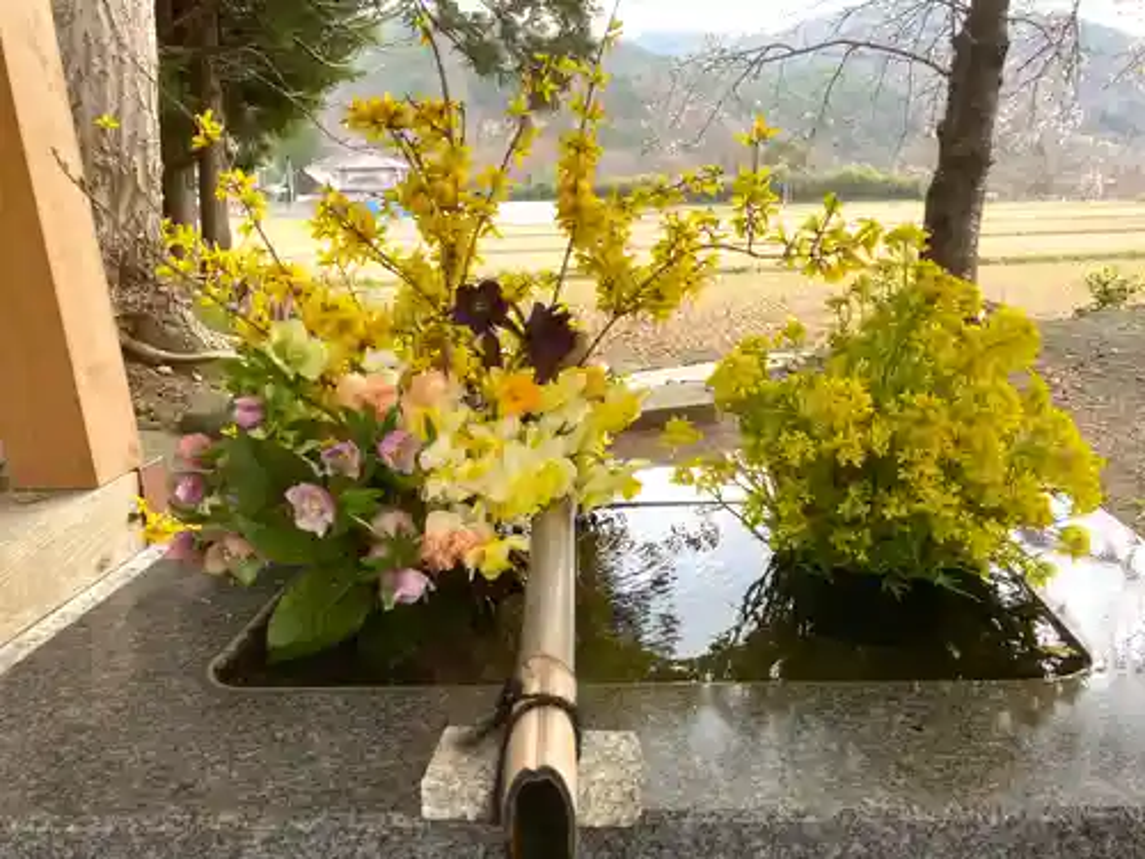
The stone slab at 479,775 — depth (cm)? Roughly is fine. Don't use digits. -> one hundred thirty-one centimetres
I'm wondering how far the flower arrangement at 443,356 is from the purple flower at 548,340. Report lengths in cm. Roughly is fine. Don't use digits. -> twelve centimetres
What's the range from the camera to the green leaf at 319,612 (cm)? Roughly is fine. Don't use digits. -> one hundred sixty centimetres
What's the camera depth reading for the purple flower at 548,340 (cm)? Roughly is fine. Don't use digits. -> one hundred sixty-three centimetres
